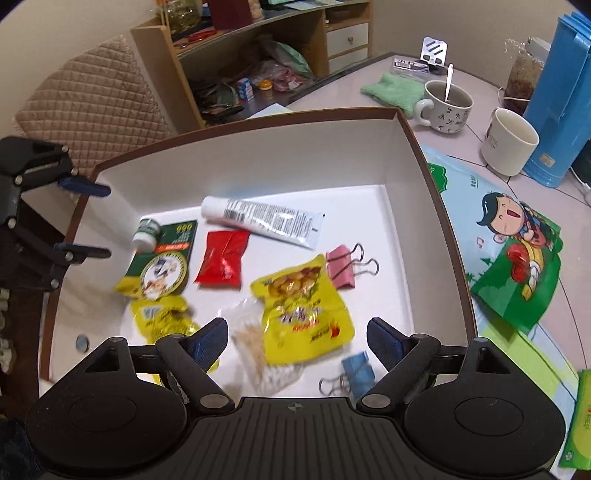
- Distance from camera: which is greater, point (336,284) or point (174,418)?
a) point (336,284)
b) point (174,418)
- a
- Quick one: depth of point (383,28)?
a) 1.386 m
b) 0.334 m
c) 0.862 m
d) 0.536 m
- c
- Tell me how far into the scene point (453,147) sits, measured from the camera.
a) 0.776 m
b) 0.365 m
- b
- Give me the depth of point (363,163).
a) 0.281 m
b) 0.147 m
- a
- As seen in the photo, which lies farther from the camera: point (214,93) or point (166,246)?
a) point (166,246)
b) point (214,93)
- b
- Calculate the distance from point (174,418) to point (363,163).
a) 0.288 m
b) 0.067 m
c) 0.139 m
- a
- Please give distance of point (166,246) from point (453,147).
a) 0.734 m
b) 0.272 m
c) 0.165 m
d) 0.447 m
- d
